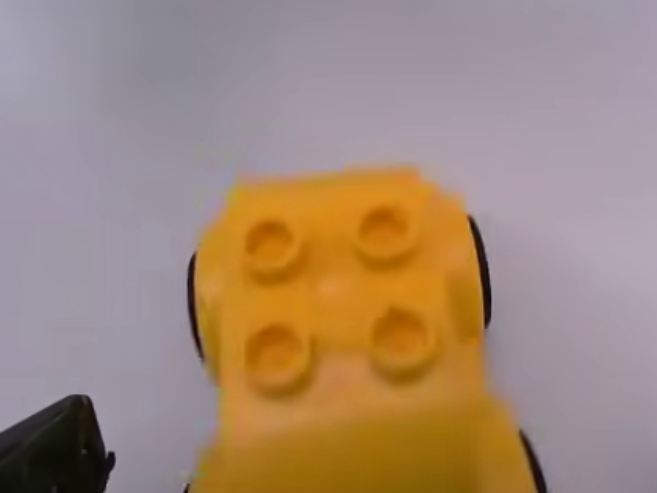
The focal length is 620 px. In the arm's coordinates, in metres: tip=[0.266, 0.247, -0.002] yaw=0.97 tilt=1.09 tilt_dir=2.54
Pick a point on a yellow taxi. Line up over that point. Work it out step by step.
Yellow taxi: pixel (349, 307)
Spot straight below the gripper: (400, 427)
Offset right in the picture: about -0.007 m
Offset up in the picture: about 0.010 m
Picture right, in the arm's axes = (cos(yaw), sin(yaw)) = (cos(0.97), sin(0.97)) = (0.565, 0.825)
Picture up, in the arm's axes = (-sin(yaw), cos(yaw)) = (-0.825, 0.565)
Move = offset right * picture right + offset up * picture up = -0.007 * (0.565, 0.825) + 0.010 * (-0.825, 0.565) = (-0.012, 0.000) m
Target = tip + move = (0.266, 0.247) + (-0.012, 0.000) = (0.254, 0.247) m
Distance to move = sqrt((-0.012)^2 + 0.000^2) = 0.012 m
Already lined up (within 0.02 m)? 0.012 < 0.02, so yes
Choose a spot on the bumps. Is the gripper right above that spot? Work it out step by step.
Bumps: pixel (277, 357)
Spot straight below the gripper: (400, 427)
Offset right in the picture: about -0.016 m
Offset up in the picture: about 0.004 m
Picture right, in the arm's axes = (cos(yaw), sin(yaw)) = (cos(0.97), sin(0.97)) = (0.565, 0.825)
Picture up, in the arm's axes = (-sin(yaw), cos(yaw)) = (-0.825, 0.565)
Move = offset right * picture right + offset up * picture up = -0.016 * (0.565, 0.825) + 0.004 * (-0.825, 0.565) = (-0.012, -0.011) m
Target = tip + move = (0.266, 0.247) + (-0.012, -0.011) = (0.254, 0.236) m
Distance to move = sqrt((-0.012)^2 + (-0.011)^2) = 0.016 m
Lined up (within 0.02 m)? 0.016 < 0.02, so yes
